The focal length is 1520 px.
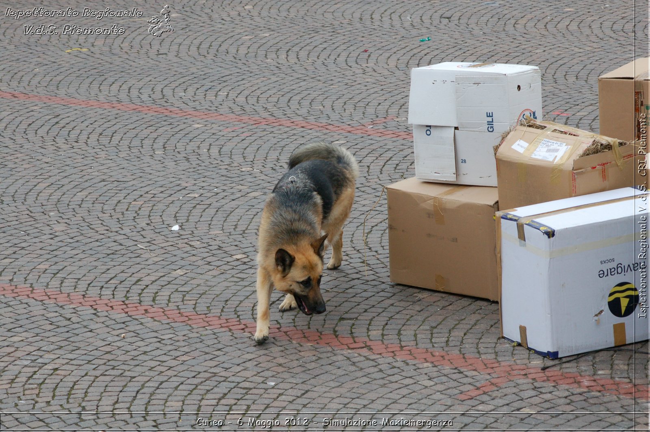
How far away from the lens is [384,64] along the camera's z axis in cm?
2636

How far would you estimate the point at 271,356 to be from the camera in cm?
1212

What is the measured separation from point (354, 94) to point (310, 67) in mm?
2819

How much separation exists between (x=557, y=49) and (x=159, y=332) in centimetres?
1473

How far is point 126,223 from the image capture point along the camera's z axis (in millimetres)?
17094

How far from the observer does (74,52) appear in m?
29.7

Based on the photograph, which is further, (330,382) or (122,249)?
(122,249)

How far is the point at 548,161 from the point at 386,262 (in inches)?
147

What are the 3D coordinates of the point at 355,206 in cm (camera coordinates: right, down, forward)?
(35, -11, 1728)

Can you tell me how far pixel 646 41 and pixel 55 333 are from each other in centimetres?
1564

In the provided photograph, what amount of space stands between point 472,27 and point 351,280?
15.3 m

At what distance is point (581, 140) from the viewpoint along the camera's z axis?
38.1ft

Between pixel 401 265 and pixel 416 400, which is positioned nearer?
pixel 416 400

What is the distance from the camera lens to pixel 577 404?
10172 millimetres

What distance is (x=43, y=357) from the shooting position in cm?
1225

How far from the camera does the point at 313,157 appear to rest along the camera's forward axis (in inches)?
587

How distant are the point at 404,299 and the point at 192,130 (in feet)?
30.3

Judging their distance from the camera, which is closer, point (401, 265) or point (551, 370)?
point (551, 370)

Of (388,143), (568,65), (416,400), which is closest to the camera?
(416,400)

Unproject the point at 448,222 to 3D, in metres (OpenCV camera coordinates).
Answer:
(1.06, 0.05, 13.08)

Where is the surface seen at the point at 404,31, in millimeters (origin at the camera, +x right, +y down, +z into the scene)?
(1529, -3582, 29516)

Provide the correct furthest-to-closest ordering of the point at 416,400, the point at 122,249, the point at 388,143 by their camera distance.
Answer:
the point at 388,143 > the point at 122,249 > the point at 416,400

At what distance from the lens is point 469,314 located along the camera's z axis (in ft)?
42.2
